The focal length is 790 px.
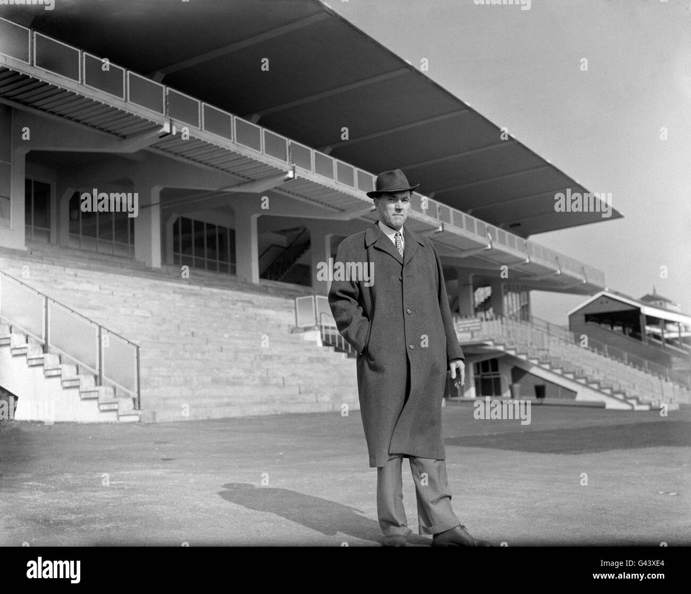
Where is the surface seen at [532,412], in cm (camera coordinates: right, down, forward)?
(502, 310, 2128)

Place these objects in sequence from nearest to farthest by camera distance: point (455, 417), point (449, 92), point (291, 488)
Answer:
point (291, 488) → point (455, 417) → point (449, 92)

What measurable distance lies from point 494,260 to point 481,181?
4.20 meters

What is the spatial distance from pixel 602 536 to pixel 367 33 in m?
22.4

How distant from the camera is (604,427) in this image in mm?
14461

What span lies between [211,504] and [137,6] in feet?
63.4

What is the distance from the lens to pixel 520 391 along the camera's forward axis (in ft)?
119

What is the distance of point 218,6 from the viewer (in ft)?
73.0

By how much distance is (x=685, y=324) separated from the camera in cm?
2095

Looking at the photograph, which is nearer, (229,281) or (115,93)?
(115,93)

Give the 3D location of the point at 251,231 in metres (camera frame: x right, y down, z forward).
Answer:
(-3.89, -2.73, 32.84)

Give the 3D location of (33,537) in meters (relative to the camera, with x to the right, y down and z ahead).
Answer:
(-1.64, 1.27, 4.17)

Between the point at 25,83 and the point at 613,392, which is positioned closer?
the point at 25,83

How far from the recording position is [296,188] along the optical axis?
27.6 meters

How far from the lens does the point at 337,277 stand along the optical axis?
4207 mm

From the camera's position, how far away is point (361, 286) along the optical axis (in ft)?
13.9

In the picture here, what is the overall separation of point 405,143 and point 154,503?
30.7 m

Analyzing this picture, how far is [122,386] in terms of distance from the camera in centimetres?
1472

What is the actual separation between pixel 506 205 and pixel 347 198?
18.9 meters

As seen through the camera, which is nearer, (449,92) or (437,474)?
(437,474)

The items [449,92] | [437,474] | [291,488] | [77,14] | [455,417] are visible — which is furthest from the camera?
[449,92]

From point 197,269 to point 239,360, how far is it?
12.9m
